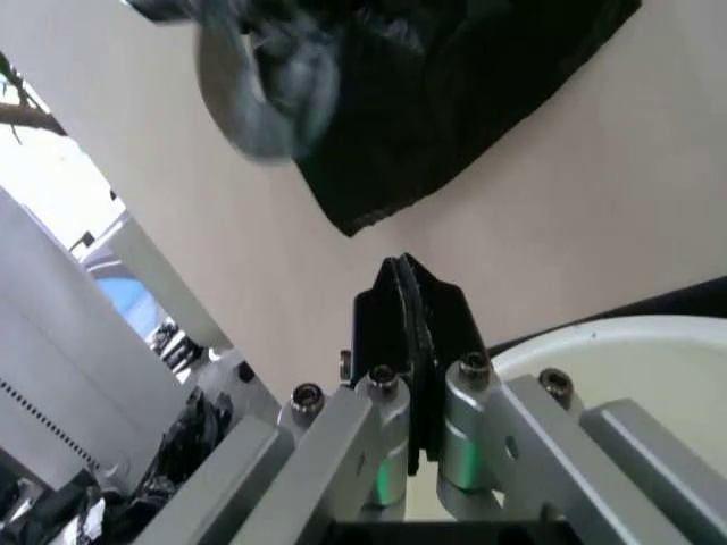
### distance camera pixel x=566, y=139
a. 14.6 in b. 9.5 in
a. 14.6 in

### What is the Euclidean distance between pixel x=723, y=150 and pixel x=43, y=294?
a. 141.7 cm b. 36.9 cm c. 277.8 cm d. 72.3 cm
a. 141.7 cm

